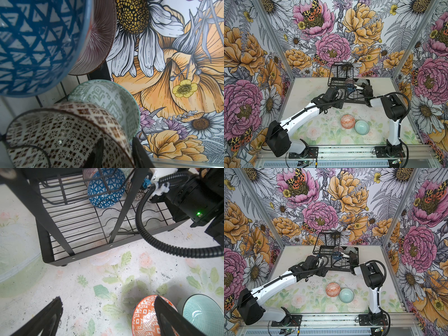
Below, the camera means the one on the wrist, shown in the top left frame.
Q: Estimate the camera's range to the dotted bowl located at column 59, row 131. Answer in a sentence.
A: It's roughly 0.119 metres from the lens.
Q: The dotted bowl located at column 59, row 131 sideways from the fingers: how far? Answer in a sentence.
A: It's 0.073 metres to the left.
